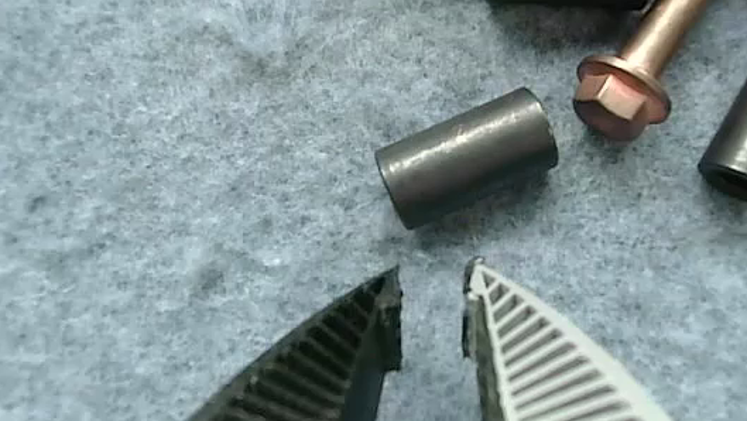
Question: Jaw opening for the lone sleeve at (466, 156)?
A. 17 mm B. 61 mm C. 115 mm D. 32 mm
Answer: A.

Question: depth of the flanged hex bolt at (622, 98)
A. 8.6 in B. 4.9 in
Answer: B.

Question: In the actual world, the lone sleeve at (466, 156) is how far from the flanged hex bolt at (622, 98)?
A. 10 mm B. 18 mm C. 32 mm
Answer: C.

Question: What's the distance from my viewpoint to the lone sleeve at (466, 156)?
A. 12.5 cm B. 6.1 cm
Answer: A.

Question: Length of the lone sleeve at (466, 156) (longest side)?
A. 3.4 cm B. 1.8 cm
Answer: A.

